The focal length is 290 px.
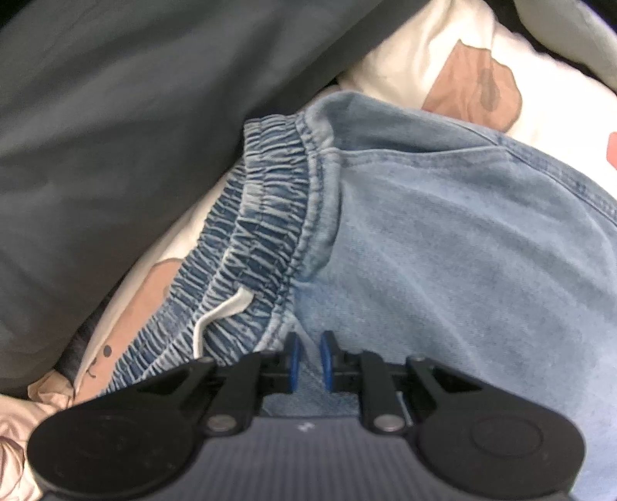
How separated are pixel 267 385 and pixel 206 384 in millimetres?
21

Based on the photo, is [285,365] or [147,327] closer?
[285,365]

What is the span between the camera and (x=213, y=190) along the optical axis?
7.88 inches

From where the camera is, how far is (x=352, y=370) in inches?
3.61

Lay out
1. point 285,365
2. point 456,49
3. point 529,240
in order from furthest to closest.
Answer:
point 456,49 > point 529,240 > point 285,365

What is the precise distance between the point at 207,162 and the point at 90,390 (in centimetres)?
24.5

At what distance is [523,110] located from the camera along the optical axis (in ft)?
0.51

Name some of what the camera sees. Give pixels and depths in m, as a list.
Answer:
- dark grey garment (135, 115): 0.127 m
- white drawstring (221, 314): 0.152 m

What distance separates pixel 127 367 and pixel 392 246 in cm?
19.9

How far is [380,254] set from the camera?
153mm

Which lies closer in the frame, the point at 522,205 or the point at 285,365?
the point at 285,365

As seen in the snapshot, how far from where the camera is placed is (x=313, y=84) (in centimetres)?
17.4

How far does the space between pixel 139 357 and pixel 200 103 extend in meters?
0.17

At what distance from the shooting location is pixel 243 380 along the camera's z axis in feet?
0.25

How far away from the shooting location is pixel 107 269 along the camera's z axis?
0.19 m

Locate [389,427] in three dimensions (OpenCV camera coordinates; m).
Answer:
(0.020, 0.038, 0.054)

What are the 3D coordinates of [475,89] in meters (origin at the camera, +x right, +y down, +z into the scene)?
(0.143, -0.142, 0.169)

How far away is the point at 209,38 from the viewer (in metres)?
0.12
